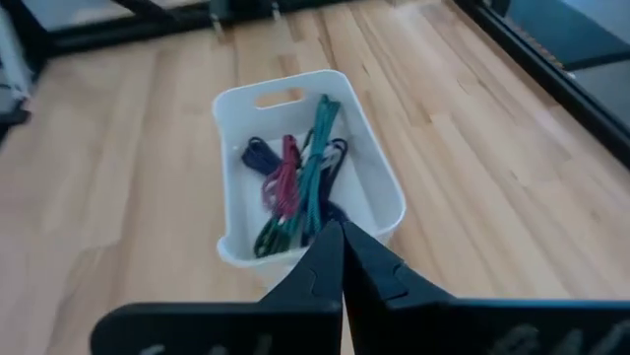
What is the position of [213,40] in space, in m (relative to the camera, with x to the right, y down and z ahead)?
(-0.172, -0.238, 0.546)

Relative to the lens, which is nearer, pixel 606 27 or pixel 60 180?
pixel 60 180

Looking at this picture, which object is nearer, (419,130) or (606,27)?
(419,130)

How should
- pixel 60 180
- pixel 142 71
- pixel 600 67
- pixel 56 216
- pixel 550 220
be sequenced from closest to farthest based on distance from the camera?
pixel 550 220 < pixel 56 216 < pixel 60 180 < pixel 142 71 < pixel 600 67

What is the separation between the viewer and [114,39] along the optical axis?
559 millimetres

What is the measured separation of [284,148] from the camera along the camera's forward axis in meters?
0.324

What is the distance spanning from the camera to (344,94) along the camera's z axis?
339mm

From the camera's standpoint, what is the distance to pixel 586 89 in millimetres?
378

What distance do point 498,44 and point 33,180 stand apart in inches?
25.78

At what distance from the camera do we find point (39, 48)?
21.26 inches

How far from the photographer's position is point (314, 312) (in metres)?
0.035

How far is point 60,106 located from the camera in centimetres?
47.5

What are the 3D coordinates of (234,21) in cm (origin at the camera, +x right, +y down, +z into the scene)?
(-14.1, -28.6, 57.2)

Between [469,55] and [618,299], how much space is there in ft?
1.122

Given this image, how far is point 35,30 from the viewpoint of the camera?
1.719 feet

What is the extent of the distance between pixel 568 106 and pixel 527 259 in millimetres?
219

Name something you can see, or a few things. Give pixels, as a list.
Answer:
- USB-C Cables (314, 162)

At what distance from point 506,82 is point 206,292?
1.450ft
